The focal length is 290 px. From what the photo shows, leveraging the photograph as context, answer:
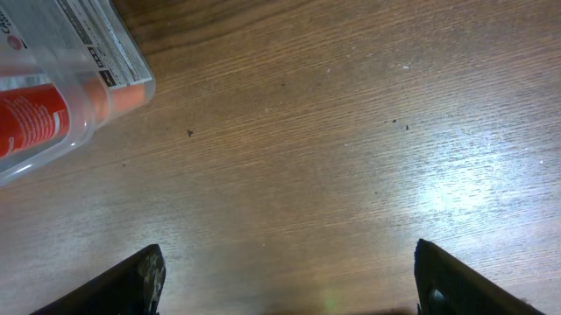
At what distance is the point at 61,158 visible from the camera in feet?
0.85

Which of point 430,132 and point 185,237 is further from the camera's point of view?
point 185,237

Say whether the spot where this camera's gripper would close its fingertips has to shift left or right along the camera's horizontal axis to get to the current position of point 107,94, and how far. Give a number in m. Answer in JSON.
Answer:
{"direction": "left", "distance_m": 0.098}

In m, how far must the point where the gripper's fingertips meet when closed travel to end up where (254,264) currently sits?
0.21

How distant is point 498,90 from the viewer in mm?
207

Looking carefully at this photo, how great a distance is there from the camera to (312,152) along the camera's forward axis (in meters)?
0.24

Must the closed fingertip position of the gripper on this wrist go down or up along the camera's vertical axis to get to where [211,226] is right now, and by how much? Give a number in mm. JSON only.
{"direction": "down", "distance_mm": 32}

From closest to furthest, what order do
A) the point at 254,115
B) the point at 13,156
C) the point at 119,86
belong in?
the point at 13,156, the point at 119,86, the point at 254,115

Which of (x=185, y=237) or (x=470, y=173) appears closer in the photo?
(x=470, y=173)

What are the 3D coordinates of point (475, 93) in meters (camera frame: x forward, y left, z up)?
(0.208, -0.146, 0.047)

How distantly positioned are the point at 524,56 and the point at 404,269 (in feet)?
0.66

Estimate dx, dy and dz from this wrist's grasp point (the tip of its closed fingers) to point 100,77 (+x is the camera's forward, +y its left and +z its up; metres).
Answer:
(0.067, 0.101, 0.080)

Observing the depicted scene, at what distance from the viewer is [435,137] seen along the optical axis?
22.3 cm

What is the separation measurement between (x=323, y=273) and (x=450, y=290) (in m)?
0.22

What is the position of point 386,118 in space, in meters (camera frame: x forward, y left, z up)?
(0.221, -0.084, 0.030)

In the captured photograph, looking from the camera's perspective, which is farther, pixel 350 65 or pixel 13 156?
pixel 350 65

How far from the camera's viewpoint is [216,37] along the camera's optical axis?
0.21m

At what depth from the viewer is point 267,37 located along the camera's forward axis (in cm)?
20.7

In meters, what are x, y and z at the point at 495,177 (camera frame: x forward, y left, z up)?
(0.231, -0.179, -0.017)

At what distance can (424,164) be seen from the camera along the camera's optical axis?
23.2 cm

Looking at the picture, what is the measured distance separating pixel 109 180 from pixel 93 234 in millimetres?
71

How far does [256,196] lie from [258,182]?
1.4 cm

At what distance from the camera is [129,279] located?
0.248ft

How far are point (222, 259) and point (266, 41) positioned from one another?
21.0 centimetres

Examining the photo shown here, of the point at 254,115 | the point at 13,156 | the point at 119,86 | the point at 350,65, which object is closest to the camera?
the point at 13,156

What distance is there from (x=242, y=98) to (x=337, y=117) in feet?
0.25

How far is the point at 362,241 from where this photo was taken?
265mm
